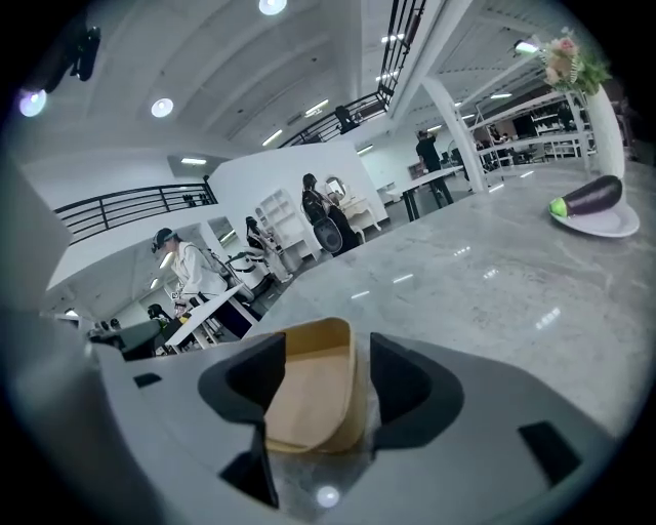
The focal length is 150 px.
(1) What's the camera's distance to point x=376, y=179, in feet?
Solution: It's roughly 16.1 ft from the lens.
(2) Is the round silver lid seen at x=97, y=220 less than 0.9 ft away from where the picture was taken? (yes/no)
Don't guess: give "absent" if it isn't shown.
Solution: absent
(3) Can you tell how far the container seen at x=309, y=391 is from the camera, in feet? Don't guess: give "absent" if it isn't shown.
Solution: Maybe 0.5 ft.
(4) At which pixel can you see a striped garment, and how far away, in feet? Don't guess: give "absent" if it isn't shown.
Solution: absent
